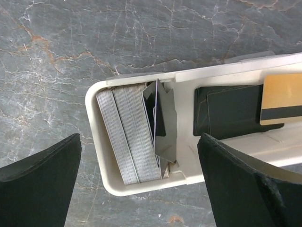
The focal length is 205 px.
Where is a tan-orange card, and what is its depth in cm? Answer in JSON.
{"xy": [295, 97], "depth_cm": 22.2}
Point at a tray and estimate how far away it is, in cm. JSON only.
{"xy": [100, 132], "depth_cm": 16.1}
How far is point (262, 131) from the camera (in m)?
0.23
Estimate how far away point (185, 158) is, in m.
0.20
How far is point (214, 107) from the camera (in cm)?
21.7
